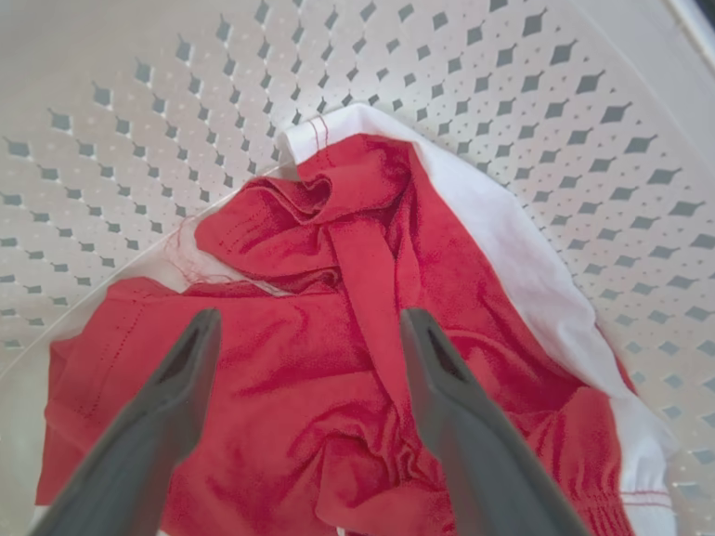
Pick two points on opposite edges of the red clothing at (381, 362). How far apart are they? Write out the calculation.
Real size ~ 16.0 cm
Edge pixels: (338, 532), (437, 145)
Size in pixels = sqrt((437 - 338)**2 + (532 - 145)**2) = 399 px
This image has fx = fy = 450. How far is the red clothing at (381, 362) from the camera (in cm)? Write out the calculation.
Distance from the camera = focal length * real size / size in pixels = 450 * 16.0 / 399 = 18.0 cm
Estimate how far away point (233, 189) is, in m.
0.210
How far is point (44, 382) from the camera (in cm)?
20.1
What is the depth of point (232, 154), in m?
0.186
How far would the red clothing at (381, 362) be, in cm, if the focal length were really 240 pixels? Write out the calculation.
Distance from the camera = focal length * real size / size in pixels = 240 * 16.0 / 399 = 9.6 cm
